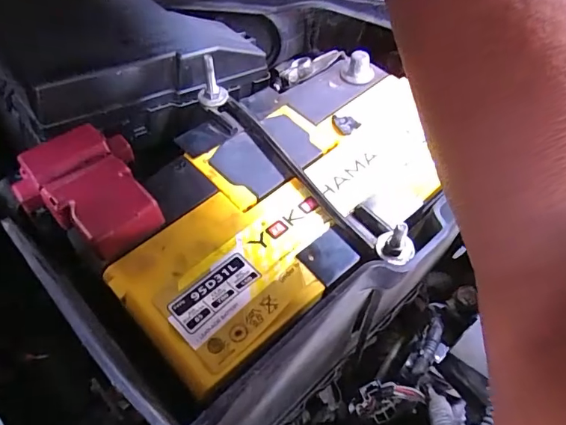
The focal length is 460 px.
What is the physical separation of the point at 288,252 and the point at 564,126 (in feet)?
0.701

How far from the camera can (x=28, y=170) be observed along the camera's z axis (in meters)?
0.313

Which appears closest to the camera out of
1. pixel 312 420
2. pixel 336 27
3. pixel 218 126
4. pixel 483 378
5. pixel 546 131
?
pixel 546 131

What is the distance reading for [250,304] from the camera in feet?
0.948

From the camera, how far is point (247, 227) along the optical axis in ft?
1.059

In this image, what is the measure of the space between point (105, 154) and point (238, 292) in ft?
0.453

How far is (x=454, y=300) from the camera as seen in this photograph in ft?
1.628

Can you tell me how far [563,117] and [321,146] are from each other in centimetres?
26.4

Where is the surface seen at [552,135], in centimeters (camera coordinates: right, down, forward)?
(6.7, -1.9, 11.5)

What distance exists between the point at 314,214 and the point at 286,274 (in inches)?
2.01

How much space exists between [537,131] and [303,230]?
0.214 metres

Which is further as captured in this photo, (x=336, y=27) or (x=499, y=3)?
(x=336, y=27)

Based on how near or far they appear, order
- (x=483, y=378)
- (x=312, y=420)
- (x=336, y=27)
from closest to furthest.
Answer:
(x=483, y=378) → (x=312, y=420) → (x=336, y=27)

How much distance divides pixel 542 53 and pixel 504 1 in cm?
1.7

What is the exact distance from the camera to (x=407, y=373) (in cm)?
40.3

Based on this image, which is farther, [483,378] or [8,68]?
[8,68]

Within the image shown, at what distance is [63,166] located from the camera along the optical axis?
31.5 centimetres

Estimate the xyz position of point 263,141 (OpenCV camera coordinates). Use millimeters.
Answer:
(-16, -57, 372)

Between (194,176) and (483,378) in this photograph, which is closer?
(483,378)

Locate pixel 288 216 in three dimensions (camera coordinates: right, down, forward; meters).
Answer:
(0.004, 0.003, 0.330)

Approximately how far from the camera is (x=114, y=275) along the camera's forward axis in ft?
0.993

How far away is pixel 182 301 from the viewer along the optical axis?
0.954ft

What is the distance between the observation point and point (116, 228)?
0.285 metres
